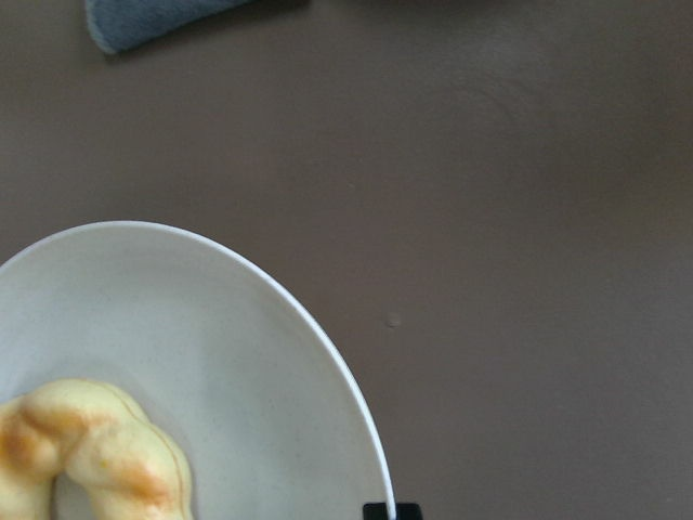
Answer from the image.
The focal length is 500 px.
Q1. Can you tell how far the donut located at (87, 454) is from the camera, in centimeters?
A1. 17.6 centimetres

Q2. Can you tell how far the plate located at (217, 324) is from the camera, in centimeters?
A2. 19.3 centimetres

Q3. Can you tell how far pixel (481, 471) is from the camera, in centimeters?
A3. 20.1 centimetres

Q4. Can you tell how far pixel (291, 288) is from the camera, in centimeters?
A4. 22.4 centimetres

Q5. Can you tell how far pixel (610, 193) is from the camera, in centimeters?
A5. 20.0 centimetres

